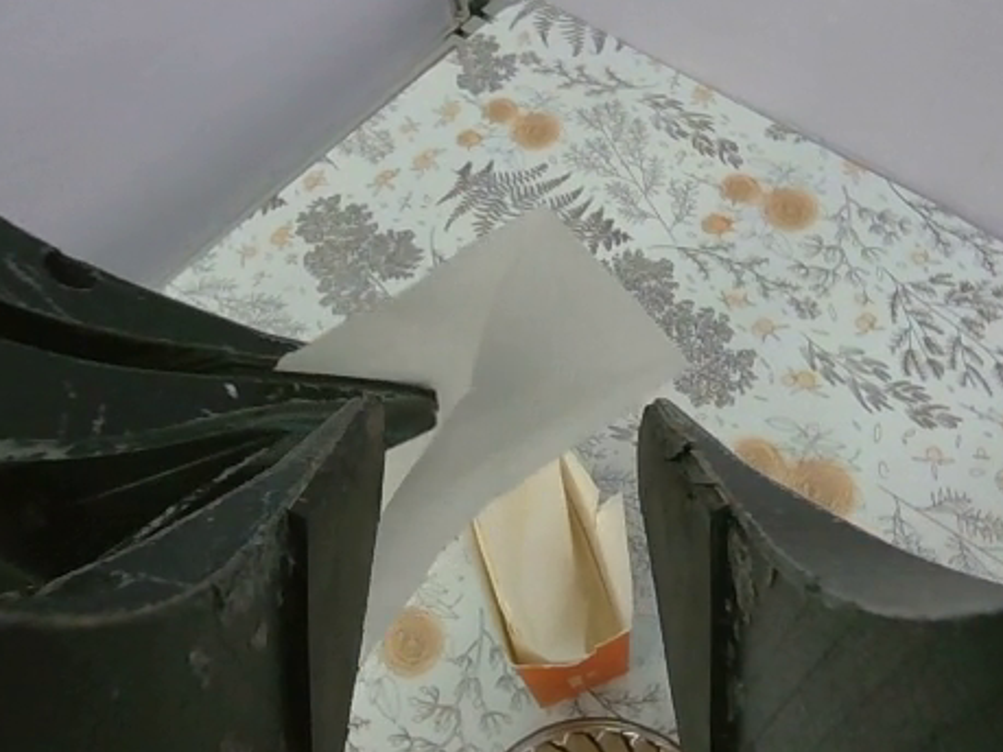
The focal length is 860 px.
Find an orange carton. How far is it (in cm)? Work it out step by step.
Location: (556, 558)
Edges: (493, 600), (628, 557)
Size in the image = sqrt((628 - 493)^2 + (600 - 557)^2) = 142 px
Actual size: about 6.7 cm
Depth = focal length * actual size / size in the image = 860 * 6.7 / 142 = 40.6 cm
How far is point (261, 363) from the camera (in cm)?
16.5
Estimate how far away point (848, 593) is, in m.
0.069
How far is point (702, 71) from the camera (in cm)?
71.1
